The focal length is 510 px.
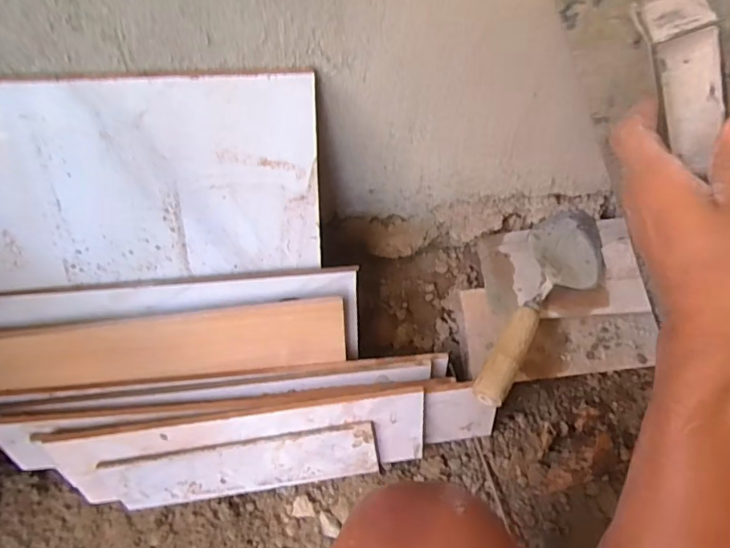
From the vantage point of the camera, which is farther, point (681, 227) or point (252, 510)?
point (252, 510)

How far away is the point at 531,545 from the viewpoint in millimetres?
612

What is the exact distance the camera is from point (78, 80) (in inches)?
14.07

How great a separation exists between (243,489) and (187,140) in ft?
1.37

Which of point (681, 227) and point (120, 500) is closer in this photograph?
point (681, 227)

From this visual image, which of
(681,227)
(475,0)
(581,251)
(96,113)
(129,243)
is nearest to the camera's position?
(681,227)

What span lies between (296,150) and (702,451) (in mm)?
331

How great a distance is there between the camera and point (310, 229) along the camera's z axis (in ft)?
1.57

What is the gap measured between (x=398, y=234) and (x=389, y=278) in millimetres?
81

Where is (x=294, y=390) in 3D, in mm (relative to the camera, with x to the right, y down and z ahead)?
(-78, 128, 566)

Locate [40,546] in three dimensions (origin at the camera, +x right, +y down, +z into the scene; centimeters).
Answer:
(-39.1, 32.9, 61.1)

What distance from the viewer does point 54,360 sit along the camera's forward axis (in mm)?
545

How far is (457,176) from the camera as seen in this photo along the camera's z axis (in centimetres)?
54.8

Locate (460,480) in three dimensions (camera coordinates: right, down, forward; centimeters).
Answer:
(11.5, 24.9, 62.4)

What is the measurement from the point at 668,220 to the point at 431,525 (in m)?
0.20

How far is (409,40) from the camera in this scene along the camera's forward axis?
1.190ft

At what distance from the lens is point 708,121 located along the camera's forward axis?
0.29m

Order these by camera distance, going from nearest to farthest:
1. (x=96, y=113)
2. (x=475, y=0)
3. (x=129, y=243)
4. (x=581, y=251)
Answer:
(x=475, y=0) < (x=96, y=113) < (x=129, y=243) < (x=581, y=251)

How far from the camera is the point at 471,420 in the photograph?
23.69 inches

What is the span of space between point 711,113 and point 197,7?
307 mm

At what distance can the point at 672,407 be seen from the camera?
0.908 feet

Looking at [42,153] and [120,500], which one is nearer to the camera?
[42,153]

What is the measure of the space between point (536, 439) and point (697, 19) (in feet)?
1.65
